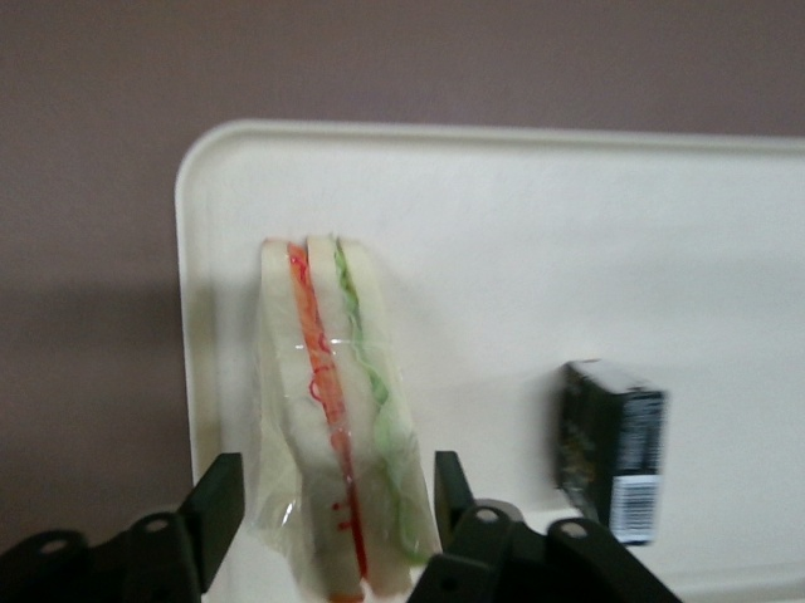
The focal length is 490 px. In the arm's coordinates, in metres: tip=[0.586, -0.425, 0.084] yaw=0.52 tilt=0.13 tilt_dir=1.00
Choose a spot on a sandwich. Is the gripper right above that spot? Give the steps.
Sandwich: pixel (335, 415)
Spot straight below the gripper: (368, 455)
Error right in the image ≈ -0.011 m
Error up in the image ≈ 0.012 m
Image right, in the arm's axes = (cos(yaw), sin(yaw)) = (cos(0.52), sin(0.52)) = (0.868, 0.497)
Image up, in the arm's axes = (-sin(yaw), cos(yaw)) = (-0.497, 0.868)
Move = error right × image right + error up × image up = -0.011 × (0.868, 0.497) + 0.012 × (-0.497, 0.868) = (-0.016, 0.005) m
Target = tip + move = (0.586, -0.425) + (-0.016, 0.005) = (0.570, -0.420) m
Distance to move = √((-0.016)² + 0.005²) = 0.017 m
Lined up (within 0.02 m)? 0.017 < 0.02, so yes
